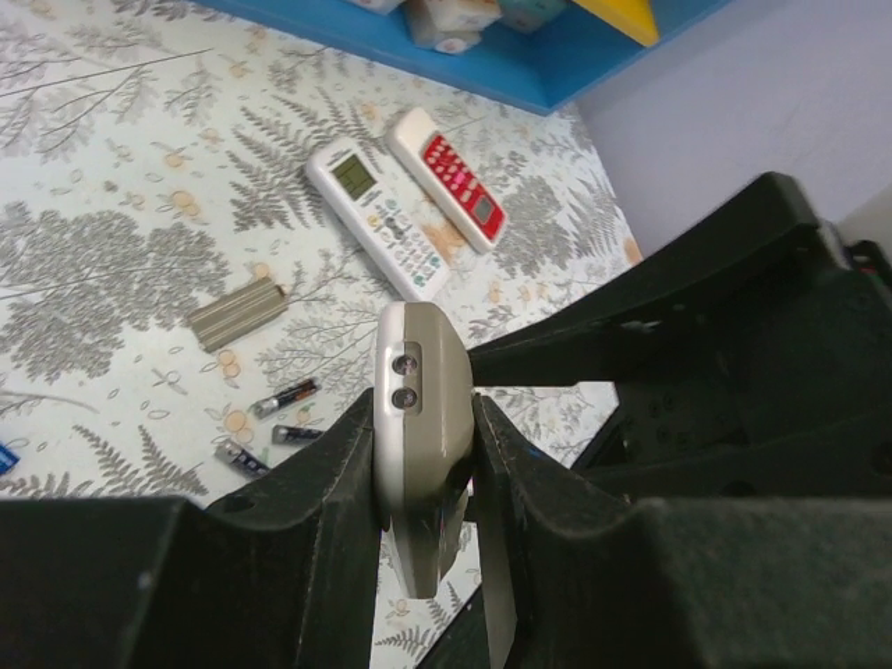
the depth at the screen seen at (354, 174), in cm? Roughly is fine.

38

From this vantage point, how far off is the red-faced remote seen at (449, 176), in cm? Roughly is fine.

46

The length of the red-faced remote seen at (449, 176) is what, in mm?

130

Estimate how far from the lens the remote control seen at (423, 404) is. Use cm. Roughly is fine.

11

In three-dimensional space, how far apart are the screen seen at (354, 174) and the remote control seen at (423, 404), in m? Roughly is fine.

0.31

